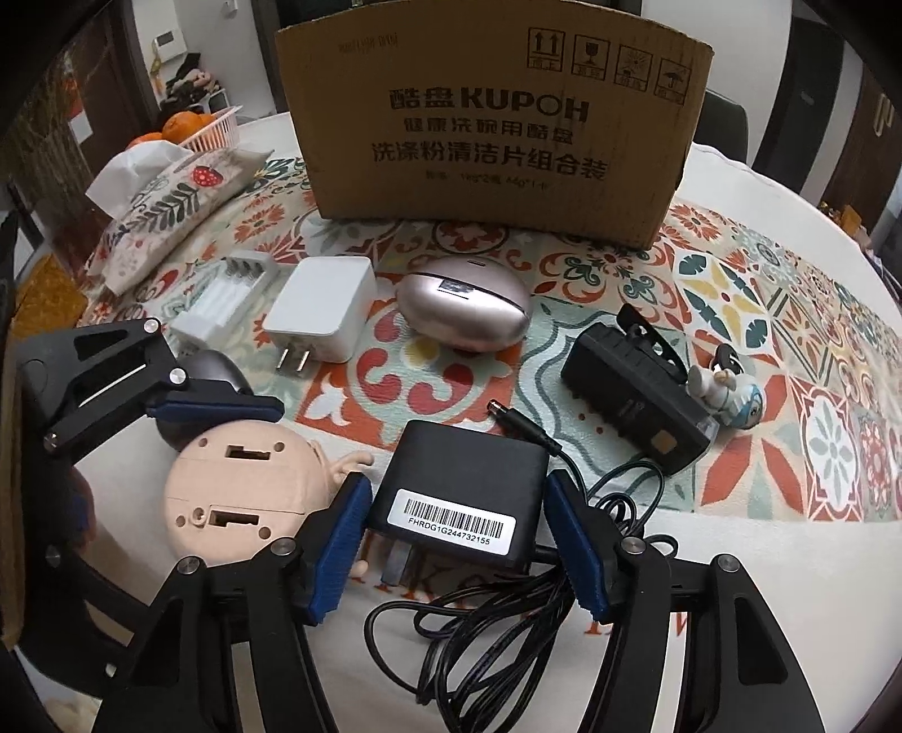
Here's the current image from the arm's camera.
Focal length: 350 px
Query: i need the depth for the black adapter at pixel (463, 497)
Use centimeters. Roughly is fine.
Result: Approx. 10 cm
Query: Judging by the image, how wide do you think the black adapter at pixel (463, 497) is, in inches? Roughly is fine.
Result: Approx. 2 in
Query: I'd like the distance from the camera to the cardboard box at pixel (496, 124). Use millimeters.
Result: Approx. 136 mm
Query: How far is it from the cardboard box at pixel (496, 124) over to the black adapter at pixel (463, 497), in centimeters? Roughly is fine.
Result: Approx. 17 cm
